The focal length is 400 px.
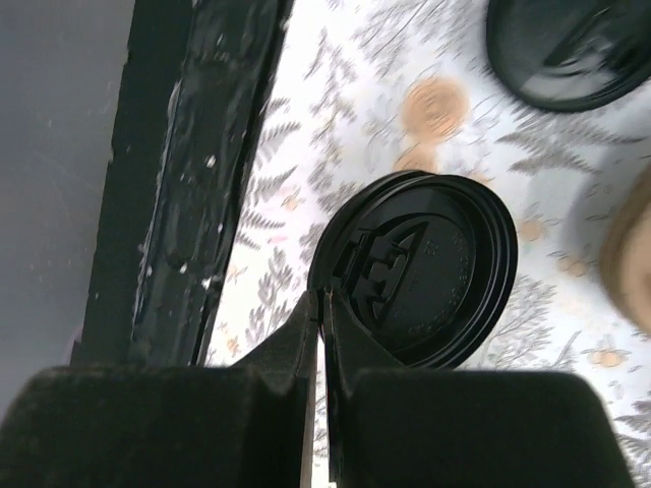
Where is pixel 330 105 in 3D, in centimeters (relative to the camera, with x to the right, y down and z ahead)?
(0.3, -9.9, 27.6)

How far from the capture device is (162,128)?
0.32m

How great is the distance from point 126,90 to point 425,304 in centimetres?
30.0

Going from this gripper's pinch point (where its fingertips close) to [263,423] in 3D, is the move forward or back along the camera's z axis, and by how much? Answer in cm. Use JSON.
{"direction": "back", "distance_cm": 10.4}

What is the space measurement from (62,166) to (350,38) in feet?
0.91

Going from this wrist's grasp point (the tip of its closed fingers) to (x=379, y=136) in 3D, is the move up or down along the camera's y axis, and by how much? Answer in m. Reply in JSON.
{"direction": "up", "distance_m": 0.095}

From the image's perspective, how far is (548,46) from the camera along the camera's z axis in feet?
0.69

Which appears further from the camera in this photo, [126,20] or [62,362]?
[62,362]

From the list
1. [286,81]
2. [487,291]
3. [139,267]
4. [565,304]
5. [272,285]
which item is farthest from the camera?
[139,267]

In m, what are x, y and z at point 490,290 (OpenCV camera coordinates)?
(0.068, 0.017, 0.165)

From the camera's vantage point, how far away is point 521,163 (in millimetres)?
246

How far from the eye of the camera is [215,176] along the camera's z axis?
315mm

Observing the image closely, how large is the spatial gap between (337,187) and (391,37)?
104mm

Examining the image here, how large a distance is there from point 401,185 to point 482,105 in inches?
5.28

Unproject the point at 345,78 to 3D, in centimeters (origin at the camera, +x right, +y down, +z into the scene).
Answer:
(1.3, -11.5, 27.1)

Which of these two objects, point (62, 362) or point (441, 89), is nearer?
point (441, 89)

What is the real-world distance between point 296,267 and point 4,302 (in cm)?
33.1

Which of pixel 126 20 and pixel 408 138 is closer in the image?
pixel 408 138

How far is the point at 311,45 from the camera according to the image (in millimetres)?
274

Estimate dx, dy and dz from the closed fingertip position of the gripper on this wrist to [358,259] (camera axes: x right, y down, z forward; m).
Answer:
(0.014, -0.015, 0.010)

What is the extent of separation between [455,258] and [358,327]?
0.258 feet

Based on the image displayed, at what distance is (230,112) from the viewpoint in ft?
0.99

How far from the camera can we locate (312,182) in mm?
289

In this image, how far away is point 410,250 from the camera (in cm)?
16.3

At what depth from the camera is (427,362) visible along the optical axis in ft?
0.54

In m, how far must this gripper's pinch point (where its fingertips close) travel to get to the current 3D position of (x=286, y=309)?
0.17

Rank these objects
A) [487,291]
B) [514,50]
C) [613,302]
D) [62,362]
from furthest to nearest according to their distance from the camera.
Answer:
1. [62,362]
2. [514,50]
3. [613,302]
4. [487,291]
